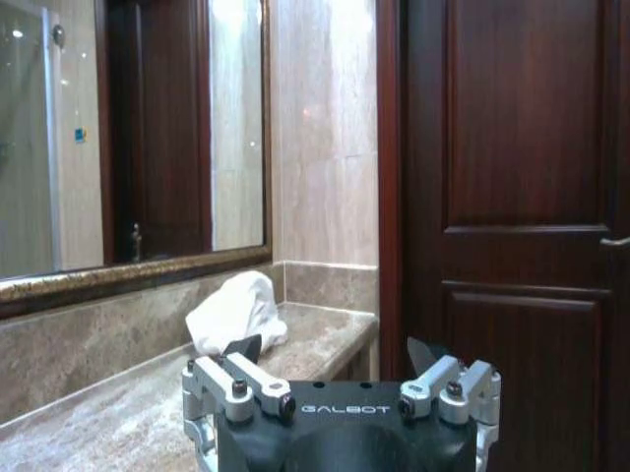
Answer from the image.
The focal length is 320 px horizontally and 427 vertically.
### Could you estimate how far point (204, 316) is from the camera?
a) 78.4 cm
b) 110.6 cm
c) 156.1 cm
a)

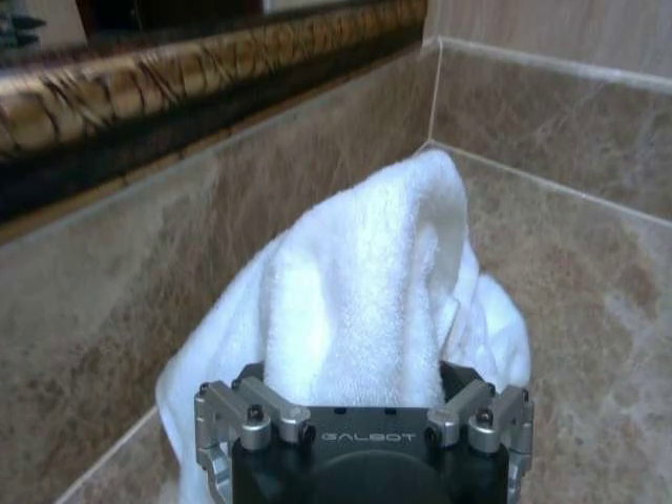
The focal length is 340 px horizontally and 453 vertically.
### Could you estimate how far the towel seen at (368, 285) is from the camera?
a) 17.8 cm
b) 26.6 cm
a)

